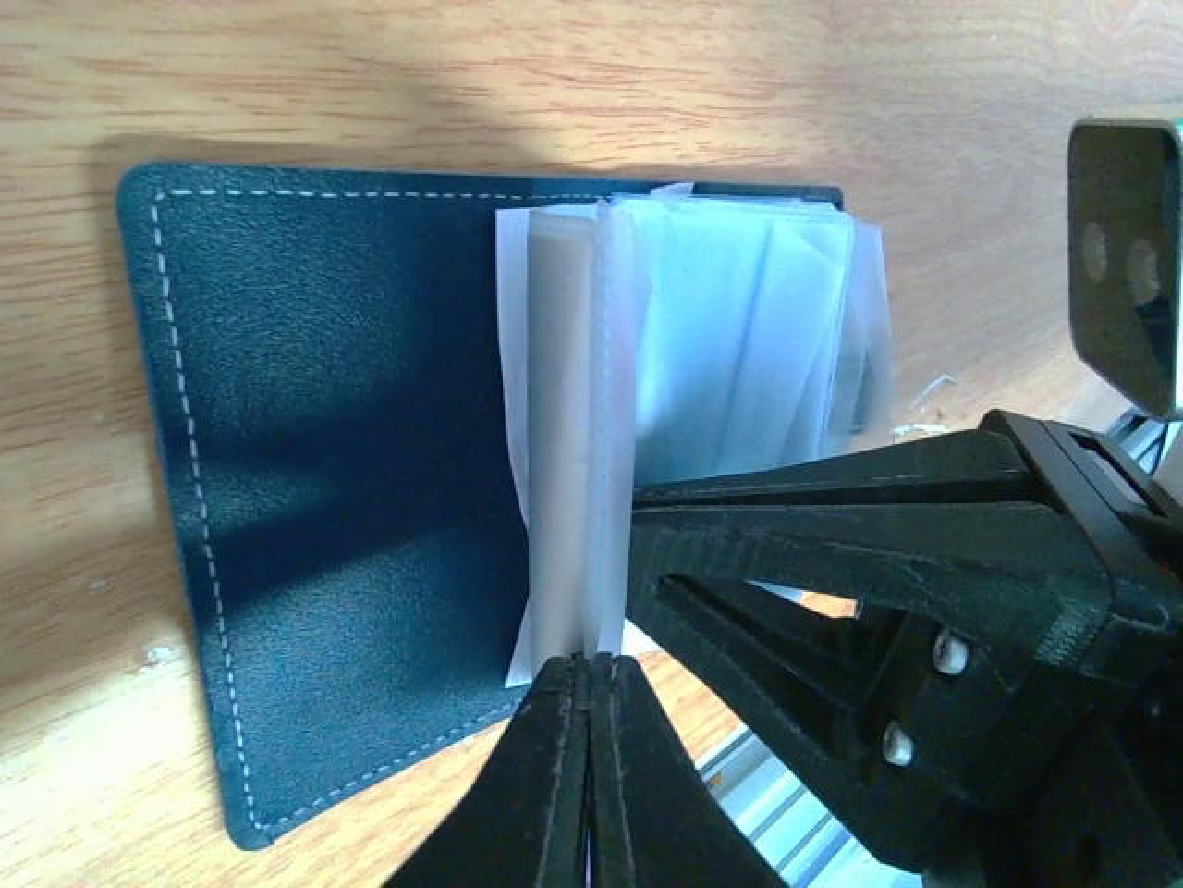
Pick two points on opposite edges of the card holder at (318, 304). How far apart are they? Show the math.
Physical size ~ 10.4 cm
Edges: (365, 787), (388, 172)
Size in pixels = sqrt((388 - 365)**2 + (787 - 172)**2) = 615 px
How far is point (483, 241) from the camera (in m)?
0.118
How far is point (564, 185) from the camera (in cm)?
12.6
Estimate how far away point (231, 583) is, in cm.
10.4
